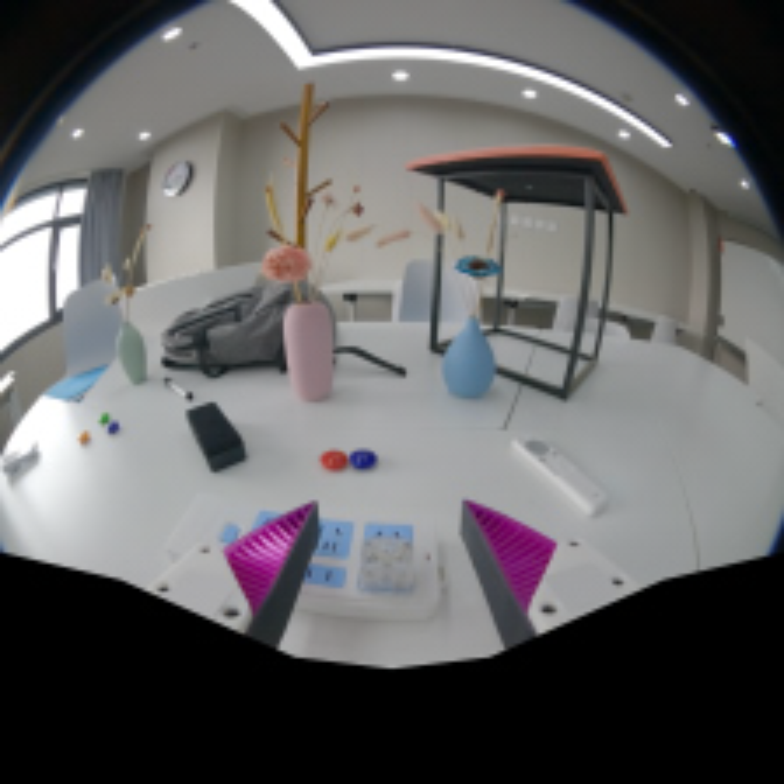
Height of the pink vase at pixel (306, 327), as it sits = 14.8 centimeters
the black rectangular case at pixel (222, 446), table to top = 3.6 centimeters
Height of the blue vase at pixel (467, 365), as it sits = 10.7 centimeters
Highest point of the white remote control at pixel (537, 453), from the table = 1.8 centimeters
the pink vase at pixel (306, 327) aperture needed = 6.6 centimeters
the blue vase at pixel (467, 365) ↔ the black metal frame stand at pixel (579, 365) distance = 41.3 centimeters
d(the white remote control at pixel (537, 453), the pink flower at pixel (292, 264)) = 39.6 centimeters
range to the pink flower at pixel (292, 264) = 37.1 centimeters
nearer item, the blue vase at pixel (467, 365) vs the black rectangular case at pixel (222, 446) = the black rectangular case
